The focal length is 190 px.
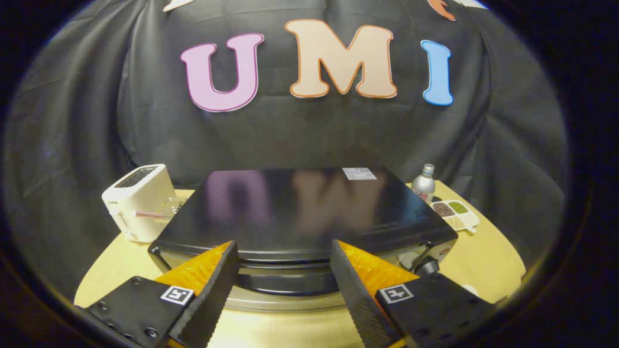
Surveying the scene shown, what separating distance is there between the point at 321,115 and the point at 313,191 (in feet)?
1.293

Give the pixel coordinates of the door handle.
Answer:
(286,283)

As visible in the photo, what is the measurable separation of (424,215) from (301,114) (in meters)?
0.481

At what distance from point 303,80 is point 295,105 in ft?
0.304

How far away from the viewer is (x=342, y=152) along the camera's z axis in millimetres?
632

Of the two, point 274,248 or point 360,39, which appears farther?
point 360,39

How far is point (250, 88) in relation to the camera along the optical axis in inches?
20.40

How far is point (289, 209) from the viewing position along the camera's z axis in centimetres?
21.3

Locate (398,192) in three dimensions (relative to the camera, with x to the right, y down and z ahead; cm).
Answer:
(12.6, 2.9, 25.3)

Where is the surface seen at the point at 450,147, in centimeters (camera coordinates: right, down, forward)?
(60.0, -12.4, 64.9)

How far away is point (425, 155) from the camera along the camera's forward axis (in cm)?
65.7

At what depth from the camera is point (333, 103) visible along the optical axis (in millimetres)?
554

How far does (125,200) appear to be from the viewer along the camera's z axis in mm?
258

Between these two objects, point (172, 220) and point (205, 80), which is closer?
point (172, 220)

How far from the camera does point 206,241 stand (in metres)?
0.154

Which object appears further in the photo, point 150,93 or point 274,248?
point 150,93

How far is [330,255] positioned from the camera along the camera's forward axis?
0.491 feet

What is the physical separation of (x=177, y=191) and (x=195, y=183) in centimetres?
8.4
